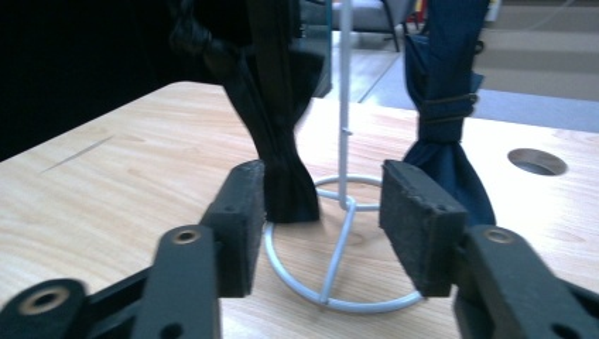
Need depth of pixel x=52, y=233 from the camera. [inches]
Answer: Close to 10.1in.
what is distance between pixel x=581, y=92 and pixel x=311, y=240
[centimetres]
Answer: I'd say 145.1cm.
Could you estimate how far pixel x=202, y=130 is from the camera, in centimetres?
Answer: Maybe 39.3cm.
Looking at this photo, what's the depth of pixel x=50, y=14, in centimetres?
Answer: I'd say 90.8cm.
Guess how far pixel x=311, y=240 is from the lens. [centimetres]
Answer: Its depth is about 23.5cm.
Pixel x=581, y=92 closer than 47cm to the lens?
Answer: no
